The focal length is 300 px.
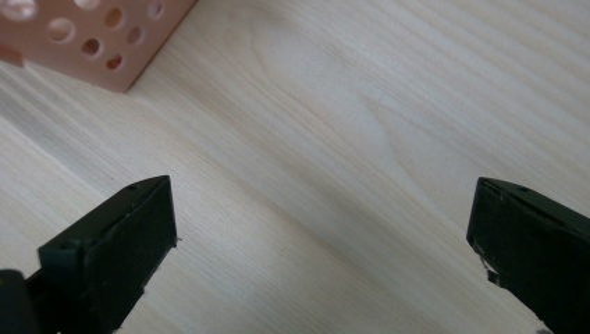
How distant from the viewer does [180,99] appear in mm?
158

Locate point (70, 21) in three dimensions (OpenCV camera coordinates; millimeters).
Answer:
(-78, -51, 105)

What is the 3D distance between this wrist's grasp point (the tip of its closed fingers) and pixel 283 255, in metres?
0.056

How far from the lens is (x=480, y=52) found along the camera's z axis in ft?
0.494

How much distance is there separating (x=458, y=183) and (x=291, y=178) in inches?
3.26

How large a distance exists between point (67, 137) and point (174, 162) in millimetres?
60

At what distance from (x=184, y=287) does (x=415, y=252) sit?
118 millimetres

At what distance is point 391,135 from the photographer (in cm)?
15.1

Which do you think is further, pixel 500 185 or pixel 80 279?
pixel 500 185

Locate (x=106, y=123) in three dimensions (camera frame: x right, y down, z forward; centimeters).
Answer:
(-9.9, -2.4, 15.9)

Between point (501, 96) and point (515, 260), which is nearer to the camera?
point (515, 260)

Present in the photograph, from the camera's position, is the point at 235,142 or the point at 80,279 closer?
the point at 80,279

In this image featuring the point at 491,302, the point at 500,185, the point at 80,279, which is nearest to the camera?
the point at 80,279

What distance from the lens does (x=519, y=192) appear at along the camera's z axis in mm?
73

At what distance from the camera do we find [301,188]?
153 millimetres

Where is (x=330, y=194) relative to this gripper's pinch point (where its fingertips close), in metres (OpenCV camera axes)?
(0.009, 0.005, 0.040)

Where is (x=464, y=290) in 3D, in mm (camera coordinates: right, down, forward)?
(84, 60, 147)

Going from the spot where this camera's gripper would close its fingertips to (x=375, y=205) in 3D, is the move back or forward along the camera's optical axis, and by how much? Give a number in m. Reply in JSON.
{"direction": "forward", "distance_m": 0.039}

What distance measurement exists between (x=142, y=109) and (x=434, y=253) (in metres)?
0.167

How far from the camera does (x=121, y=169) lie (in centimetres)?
15.8

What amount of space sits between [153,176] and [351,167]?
10.2 centimetres

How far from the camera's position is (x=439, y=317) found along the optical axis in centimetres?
14.7

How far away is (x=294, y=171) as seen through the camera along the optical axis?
0.503ft

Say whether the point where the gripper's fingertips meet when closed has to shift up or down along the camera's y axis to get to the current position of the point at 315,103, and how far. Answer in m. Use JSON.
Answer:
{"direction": "up", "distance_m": 0.041}

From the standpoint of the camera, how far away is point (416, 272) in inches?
5.85

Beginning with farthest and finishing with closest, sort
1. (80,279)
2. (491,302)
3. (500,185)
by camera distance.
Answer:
1. (491,302)
2. (500,185)
3. (80,279)

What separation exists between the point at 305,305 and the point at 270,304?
18mm
